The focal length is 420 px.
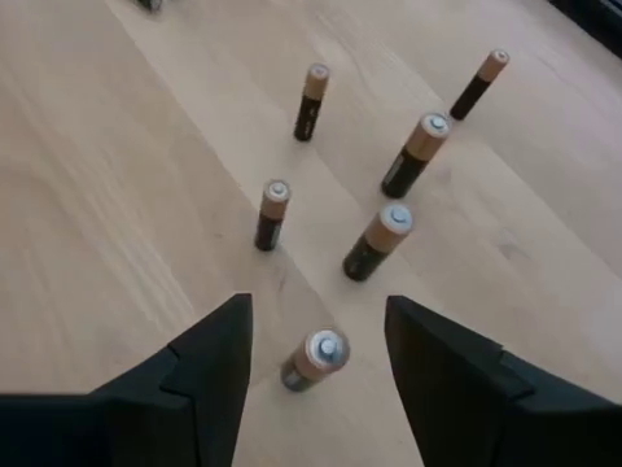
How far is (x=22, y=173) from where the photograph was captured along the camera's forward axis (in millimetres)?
181

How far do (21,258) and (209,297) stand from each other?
0.079 metres

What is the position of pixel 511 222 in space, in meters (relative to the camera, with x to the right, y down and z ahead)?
(0.104, -0.006, 0.225)

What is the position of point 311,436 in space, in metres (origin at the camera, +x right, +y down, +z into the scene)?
(0.000, 0.076, 0.157)

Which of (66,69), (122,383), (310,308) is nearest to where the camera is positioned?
(122,383)

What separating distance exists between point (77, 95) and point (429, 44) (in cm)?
21.8

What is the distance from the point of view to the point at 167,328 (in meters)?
0.164

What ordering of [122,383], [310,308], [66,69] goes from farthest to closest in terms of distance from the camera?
[66,69], [310,308], [122,383]

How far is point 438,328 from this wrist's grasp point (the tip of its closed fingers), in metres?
0.033

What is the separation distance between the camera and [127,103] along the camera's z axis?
0.211 m

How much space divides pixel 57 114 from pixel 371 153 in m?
0.161

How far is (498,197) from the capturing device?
0.232 metres

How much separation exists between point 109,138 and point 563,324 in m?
0.233

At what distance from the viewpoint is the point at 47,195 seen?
0.179 meters

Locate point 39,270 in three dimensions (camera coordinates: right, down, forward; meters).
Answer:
(-0.111, 0.015, 0.164)

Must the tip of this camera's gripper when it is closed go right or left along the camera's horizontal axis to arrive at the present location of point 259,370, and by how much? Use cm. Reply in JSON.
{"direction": "left", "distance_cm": 2.3}

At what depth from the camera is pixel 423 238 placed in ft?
0.688

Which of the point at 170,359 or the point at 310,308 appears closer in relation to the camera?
the point at 170,359

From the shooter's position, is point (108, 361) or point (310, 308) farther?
point (310, 308)

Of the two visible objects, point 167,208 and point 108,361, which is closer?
point 108,361

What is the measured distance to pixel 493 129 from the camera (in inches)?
10.10

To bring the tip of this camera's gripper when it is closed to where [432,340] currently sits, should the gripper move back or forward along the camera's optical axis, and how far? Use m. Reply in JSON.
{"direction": "back", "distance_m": 0.028}

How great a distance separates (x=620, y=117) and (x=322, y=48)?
0.652ft

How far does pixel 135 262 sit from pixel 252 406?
0.076 m

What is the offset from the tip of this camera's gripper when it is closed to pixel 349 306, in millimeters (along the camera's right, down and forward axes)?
(13, 13, 75)

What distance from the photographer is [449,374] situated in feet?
0.249

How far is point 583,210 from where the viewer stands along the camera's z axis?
0.786ft
